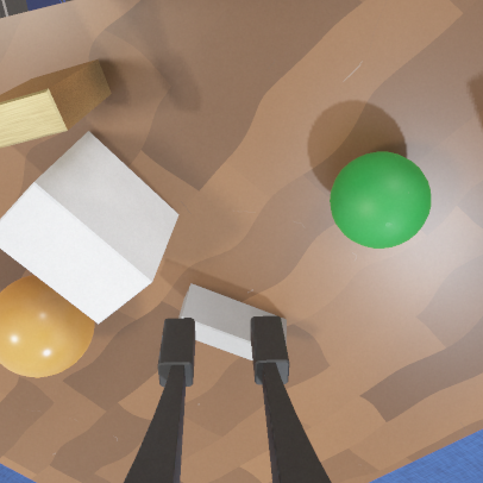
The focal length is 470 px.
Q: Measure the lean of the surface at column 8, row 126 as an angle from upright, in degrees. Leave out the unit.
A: 90
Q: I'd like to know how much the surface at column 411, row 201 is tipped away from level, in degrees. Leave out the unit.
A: 35
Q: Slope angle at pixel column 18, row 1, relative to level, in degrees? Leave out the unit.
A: 90
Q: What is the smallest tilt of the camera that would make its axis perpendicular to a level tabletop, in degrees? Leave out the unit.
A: 32
